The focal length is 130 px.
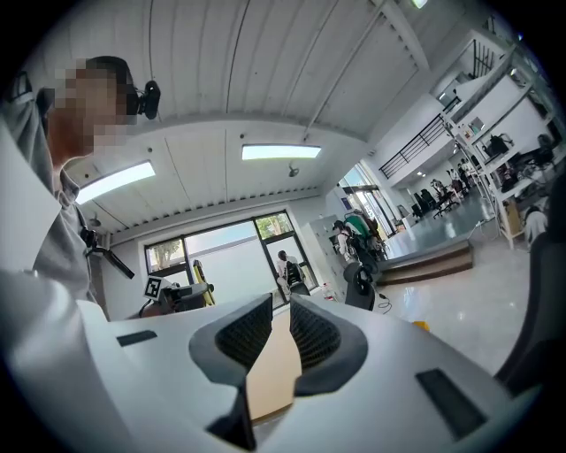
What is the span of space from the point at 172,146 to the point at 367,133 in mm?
3446

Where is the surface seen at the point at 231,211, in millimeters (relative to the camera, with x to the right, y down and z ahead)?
(-1081, -407, 2851)

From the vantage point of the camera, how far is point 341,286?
100.20 inches

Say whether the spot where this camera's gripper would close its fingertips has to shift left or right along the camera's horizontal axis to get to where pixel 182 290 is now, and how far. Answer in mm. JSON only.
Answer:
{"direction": "left", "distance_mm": 258}

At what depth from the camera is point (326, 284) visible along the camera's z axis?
269.4 centimetres

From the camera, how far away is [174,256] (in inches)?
97.65

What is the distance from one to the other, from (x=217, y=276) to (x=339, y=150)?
3.809 meters

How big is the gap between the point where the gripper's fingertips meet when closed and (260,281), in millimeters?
3038

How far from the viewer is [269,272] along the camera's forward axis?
302.1 centimetres

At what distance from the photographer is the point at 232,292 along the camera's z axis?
262.4cm

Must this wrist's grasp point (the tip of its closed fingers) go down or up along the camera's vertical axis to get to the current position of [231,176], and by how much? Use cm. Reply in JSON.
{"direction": "up", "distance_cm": 99.1}

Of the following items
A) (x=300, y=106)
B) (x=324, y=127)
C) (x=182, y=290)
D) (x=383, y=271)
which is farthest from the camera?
(x=383, y=271)

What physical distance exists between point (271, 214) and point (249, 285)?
187.4 centimetres

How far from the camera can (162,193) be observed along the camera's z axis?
1759mm

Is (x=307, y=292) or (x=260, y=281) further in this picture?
(x=260, y=281)

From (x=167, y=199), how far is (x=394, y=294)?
14.052ft

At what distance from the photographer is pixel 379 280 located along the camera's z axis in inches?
91.91

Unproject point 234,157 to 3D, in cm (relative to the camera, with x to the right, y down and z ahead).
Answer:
(-69.7, -110.3, 186.2)

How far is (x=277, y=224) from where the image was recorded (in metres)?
3.551

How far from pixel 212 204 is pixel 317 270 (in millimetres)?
2833

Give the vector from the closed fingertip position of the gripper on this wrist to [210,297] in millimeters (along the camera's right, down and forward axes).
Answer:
(-192, 144, 229)

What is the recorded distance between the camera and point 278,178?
280.8cm

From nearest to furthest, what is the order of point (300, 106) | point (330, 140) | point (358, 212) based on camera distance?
point (300, 106)
point (330, 140)
point (358, 212)

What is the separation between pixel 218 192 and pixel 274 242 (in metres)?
1.740

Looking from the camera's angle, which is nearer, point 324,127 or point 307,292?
point 324,127

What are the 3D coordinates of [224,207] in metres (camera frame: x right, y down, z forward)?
(-1.229, -0.482, 2.798)

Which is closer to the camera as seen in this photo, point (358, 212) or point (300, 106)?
point (300, 106)
